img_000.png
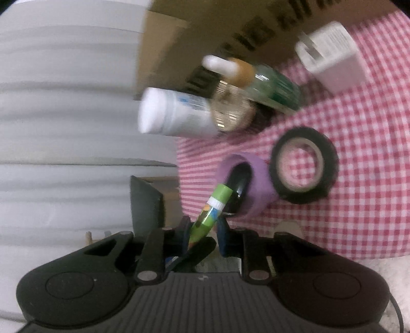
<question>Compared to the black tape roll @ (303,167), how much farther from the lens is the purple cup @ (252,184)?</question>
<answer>Around 23 millimetres deeper.</answer>
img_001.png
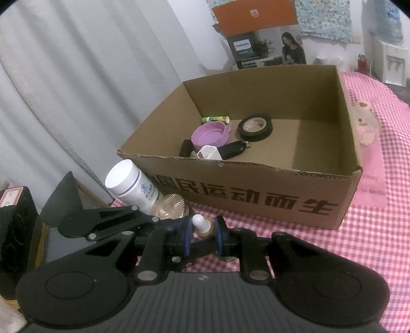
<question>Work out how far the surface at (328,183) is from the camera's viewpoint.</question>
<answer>Around 123 millimetres.</answer>
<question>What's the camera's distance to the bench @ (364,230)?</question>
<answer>About 155 millimetres from the camera.</answer>
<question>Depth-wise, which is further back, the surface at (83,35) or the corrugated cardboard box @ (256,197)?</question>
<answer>The surface at (83,35) is farther.</answer>
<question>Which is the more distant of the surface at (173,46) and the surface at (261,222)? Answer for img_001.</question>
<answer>I'd go with the surface at (173,46).</answer>
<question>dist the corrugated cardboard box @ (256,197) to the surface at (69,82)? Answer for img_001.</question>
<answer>Somewhere around 1182 millimetres.</answer>
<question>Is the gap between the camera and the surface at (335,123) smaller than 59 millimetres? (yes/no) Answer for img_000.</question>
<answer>No.</answer>
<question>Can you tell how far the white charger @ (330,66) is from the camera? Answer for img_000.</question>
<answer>I'd say 87 millimetres.</answer>
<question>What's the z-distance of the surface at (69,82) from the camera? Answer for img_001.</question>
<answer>About 814 millimetres from the camera.</answer>
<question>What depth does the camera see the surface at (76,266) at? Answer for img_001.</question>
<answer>Roughly 53 millimetres from the viewpoint.</answer>
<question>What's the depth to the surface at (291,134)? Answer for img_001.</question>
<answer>The depth is 295 millimetres.</answer>
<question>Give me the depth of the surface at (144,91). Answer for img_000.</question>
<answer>The camera is 195 millimetres from the surface at (144,91).</answer>
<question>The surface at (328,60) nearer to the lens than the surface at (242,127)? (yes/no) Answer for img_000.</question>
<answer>Yes.</answer>
